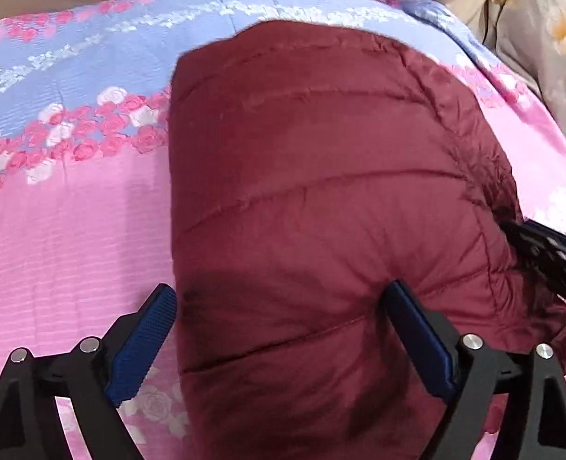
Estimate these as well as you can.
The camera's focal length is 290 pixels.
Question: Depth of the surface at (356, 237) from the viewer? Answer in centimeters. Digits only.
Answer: 11.9

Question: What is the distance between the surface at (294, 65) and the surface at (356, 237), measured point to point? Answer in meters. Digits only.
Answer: 0.117

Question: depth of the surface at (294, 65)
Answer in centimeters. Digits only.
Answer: 16.0

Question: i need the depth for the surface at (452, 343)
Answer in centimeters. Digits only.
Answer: 6.9

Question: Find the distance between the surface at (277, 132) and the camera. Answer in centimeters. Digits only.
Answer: 13.6

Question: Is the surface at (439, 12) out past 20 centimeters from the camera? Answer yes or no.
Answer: Yes.

